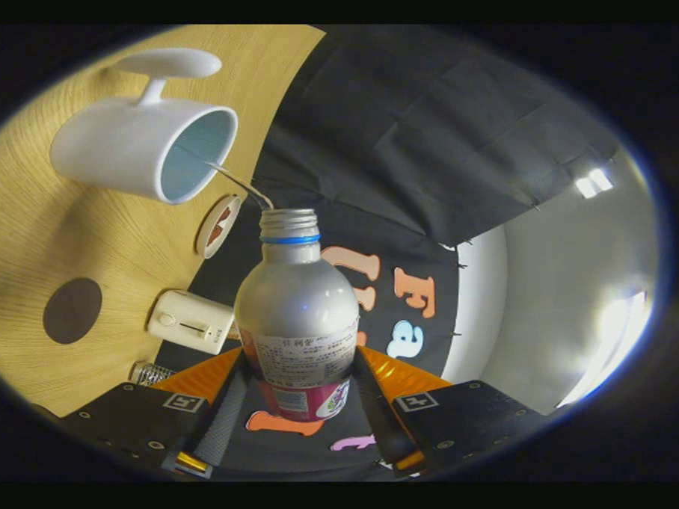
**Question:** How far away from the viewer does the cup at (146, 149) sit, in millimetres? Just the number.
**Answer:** 62

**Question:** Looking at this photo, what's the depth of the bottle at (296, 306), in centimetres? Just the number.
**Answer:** 9.8

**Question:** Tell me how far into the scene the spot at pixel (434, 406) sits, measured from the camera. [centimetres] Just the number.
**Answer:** 7.0

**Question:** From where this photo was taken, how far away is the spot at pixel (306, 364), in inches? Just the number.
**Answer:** 4.0

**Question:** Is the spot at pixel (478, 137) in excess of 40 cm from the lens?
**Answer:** Yes.

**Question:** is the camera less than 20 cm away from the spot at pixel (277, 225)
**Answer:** Yes.

